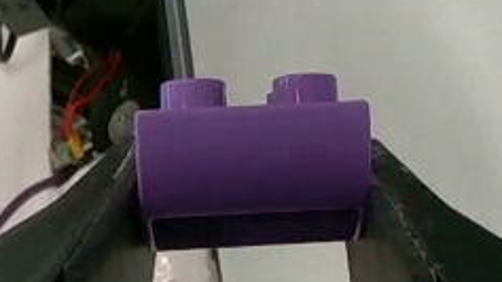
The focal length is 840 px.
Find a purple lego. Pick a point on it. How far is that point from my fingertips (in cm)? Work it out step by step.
Where the fingertips would meet: pixel (251, 154), depth ≈ 14.9 cm
Purple lego: pixel (274, 172), depth ≈ 11.7 cm
Forward = object depth − fingertip depth = 11.7 − 14.9 = -3.2 cm
Right of the fingertips ≈ 0.3 cm
Down from the fingertips ≈ -0.2 cm
Total distance = √(forward² + right² + down²) = √((-3.2)² + 0.3² + (-0.2)²) = 3.2 cm
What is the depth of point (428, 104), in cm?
41.4
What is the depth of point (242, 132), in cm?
11.9
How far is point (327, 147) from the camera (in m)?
0.118
